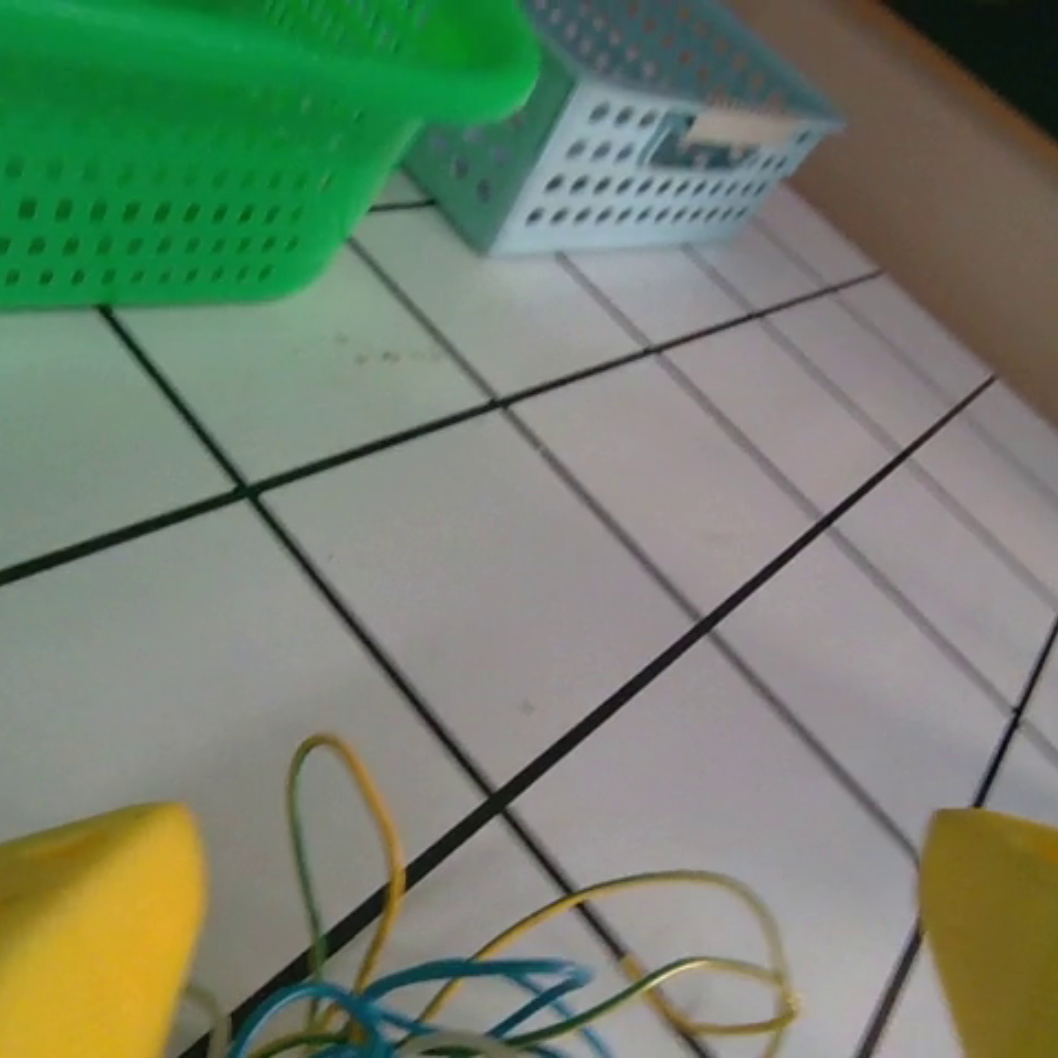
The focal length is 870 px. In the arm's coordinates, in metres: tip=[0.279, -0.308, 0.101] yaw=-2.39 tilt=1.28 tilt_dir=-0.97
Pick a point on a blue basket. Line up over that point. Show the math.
Blue basket: at (664, 122)
Spot straight below the gripper: (336, 1036)
Gap right in the image ≈ 0.053 m
Gap up in the image ≈ 0.302 m
Image right, in the arm's axes = (cos(yaw), sin(yaw)) = (cos(-2.39), sin(-2.39)) = (-0.731, -0.683)
Image up, in the arm's axes = (-sin(yaw), cos(yaw)) = (0.683, -0.731)
Move = gap right · image right + gap up · image up = 0.053 · (-0.731, -0.683) + 0.302 · (0.683, -0.731) = (0.168, -0.257) m
New position = tip + move = (0.279, -0.308) + (0.168, -0.257) = (0.447, -0.565) m
Length of the move = √(0.168² + (-0.257)²) = 0.307 m
Lined up already (within 0.02 m)? 0.307 ≥ 0.02, so no
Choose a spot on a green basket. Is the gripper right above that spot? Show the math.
Green basket: at (51, 153)
Spot straight below the gripper: (336, 1036)
Gap right in the image ≈ -0.102 m
Gap up in the image ≈ 0.136 m
Image right, in the arm's axes = (cos(yaw), sin(yaw)) = (cos(-2.39), sin(-2.39)) = (-0.731, -0.683)
Image up, in the arm's axes = (-sin(yaw), cos(yaw)) = (0.683, -0.731)
Move = gap right · image right + gap up · image up = -0.102 · (-0.731, -0.683) + 0.136 · (0.683, -0.731) = (0.167, -0.030) m
New position = tip + move = (0.279, -0.308) + (0.167, -0.030) = (0.446, -0.338) m
Length of the move = √(0.167² + (-0.030)²) = 0.170 m
Lined up (within 0.02 m)? 0.170 ≥ 0.02, so no
